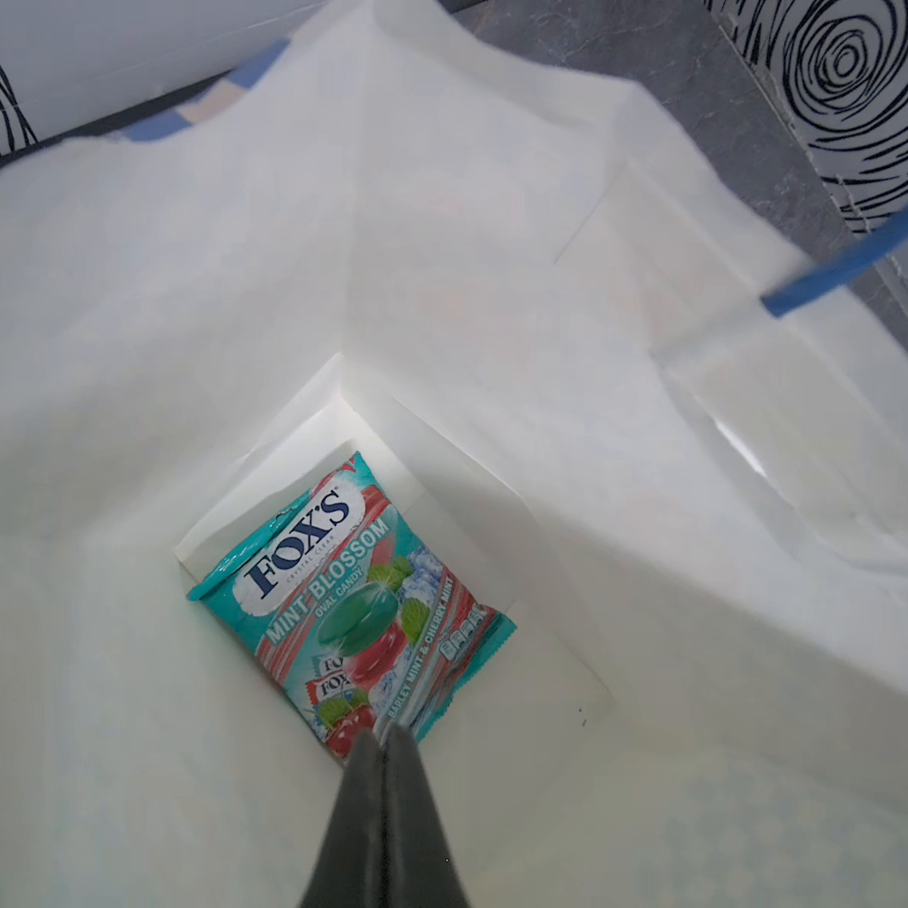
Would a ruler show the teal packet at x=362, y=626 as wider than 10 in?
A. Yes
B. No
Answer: B. No
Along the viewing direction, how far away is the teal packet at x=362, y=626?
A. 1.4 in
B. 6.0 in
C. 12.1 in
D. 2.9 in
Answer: C. 12.1 in
